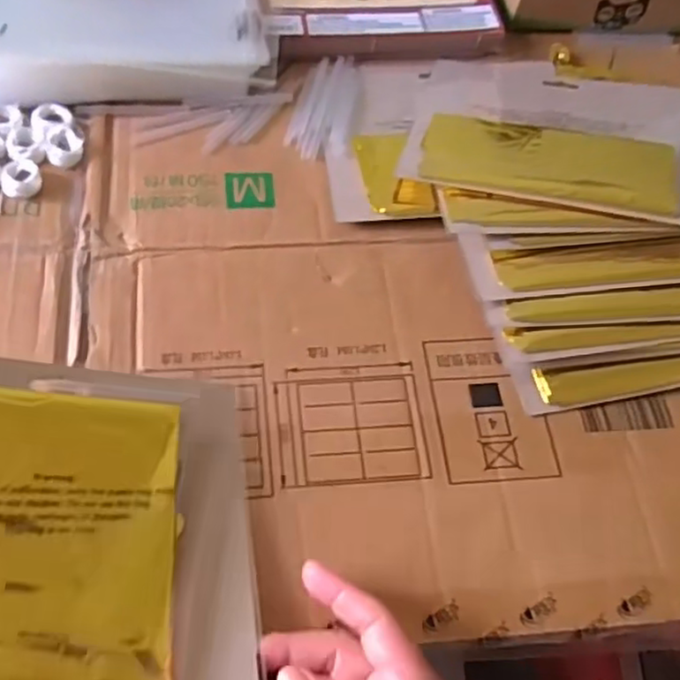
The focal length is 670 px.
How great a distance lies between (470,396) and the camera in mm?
406

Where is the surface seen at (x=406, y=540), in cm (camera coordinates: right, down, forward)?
(3.5, 10.7, 36.0)

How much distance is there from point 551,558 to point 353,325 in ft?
0.566

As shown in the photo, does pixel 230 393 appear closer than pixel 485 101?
Yes

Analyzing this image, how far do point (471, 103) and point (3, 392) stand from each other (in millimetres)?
386

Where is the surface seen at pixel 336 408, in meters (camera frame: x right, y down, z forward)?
(-0.003, 0.040, 0.393)

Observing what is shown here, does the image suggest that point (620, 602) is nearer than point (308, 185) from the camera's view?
Yes

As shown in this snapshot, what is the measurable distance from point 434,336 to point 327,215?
11.1 cm

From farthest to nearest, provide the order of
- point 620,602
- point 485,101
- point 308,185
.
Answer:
1. point 485,101
2. point 308,185
3. point 620,602

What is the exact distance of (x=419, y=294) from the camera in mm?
435

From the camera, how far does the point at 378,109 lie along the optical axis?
1.675ft

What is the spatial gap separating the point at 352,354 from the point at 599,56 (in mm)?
362

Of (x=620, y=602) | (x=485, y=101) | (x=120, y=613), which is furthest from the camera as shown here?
(x=485, y=101)

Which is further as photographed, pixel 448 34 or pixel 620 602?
pixel 448 34

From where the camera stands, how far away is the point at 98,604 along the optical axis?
0.291 meters

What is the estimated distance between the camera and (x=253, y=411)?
38.2 cm

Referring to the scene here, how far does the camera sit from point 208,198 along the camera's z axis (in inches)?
18.03

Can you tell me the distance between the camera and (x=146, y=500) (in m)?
0.322

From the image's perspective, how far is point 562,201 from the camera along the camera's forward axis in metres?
0.441

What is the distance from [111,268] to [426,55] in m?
0.307

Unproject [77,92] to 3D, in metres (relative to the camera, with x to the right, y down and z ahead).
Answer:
(-0.194, -0.182, 0.487)

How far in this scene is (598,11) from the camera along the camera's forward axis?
22.86 inches

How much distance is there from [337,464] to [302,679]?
0.397 feet
